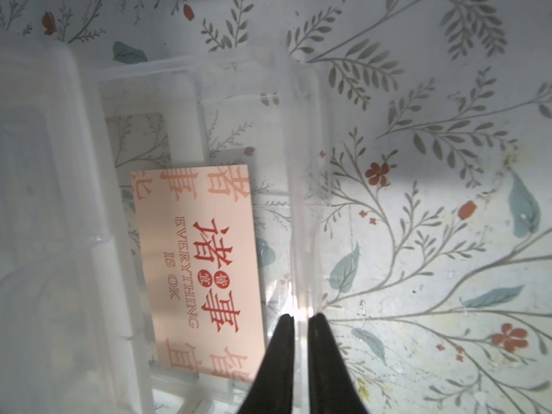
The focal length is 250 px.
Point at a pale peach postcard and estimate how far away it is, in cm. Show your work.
Position in the image: (194, 210)
Endpoints: (189, 168), (208, 373)
Apparent size = sqrt((208 - 189)**2 + (373 - 168)**2) = 206 px
Physical size ~ 14.3 cm
Depth = focal length * physical size / apparent size = 250 * 14.3 / 206 = 17.4 cm
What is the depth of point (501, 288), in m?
0.13
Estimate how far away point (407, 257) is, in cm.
14.3
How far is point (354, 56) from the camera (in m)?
0.14
